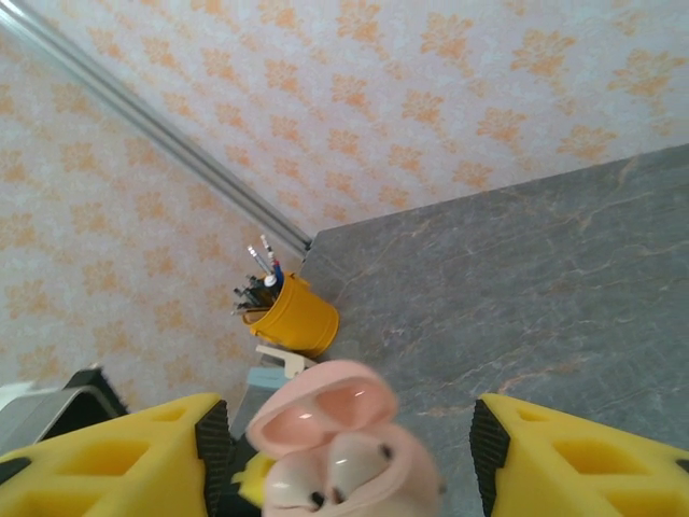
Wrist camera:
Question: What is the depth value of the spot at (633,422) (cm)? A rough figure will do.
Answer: 33cm.

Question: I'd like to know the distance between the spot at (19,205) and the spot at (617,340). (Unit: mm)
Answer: 750mm.

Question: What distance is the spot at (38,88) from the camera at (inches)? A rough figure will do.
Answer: 24in.

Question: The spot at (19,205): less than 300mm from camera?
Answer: No.

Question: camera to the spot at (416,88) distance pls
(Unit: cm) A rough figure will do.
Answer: 49cm.

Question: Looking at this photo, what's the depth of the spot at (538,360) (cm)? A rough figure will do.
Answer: 41cm.

